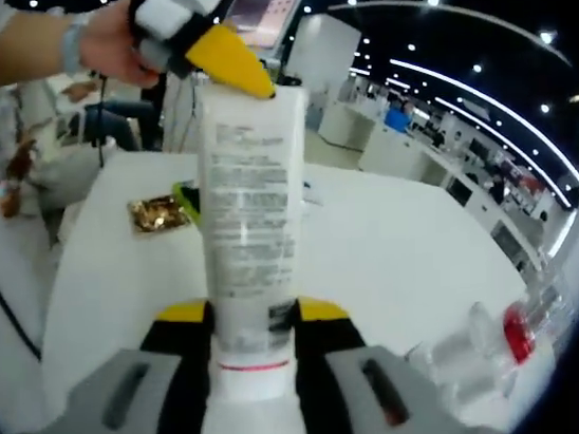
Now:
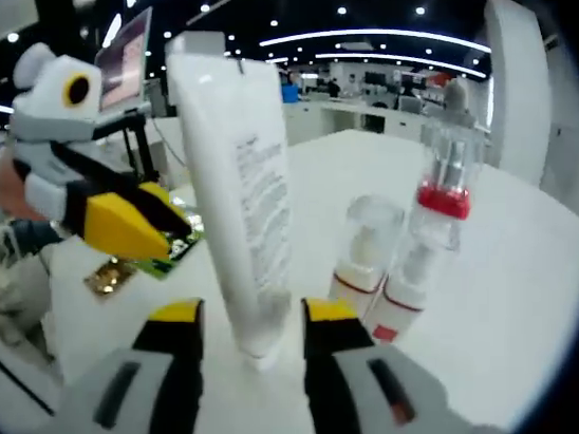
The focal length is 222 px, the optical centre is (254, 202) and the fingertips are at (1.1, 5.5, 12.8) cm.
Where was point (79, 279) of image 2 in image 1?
[125, 199]
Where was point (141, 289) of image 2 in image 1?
[182, 248]
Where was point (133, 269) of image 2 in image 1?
[187, 220]
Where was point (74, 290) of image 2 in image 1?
[112, 208]
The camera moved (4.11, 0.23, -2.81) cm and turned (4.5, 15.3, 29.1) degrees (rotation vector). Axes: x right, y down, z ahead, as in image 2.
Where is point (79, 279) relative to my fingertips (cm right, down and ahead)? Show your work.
Match in image 1: (125, 199)
Lens distortion: too large to triangulate
Estimated depth ≈ 21.7 cm
Right of the camera ≈ -23.6 cm
Down from the camera ≈ 10.4 cm
From the fingertips = (right, down, depth) - fingertips = (-23.6, 10.4, 21.7) - (1.1, 5.5, 12.8) = (-24.7, 4.9, 8.9) cm
Is that point where the fingertips would close? no
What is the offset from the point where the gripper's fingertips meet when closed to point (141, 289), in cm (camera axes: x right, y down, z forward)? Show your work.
Match in image 1: (182, 248)
Lens distortion: too large to triangulate
Estimated depth ≈ 21.1 cm
Right of the camera ≈ -12.6 cm
Down from the camera ≈ 9.8 cm
From the fingertips = (right, down, depth) - fingertips = (-12.6, 9.8, 21.1) - (1.1, 5.5, 12.8) = (-13.7, 4.3, 8.3) cm
Is that point where the fingertips would close? no
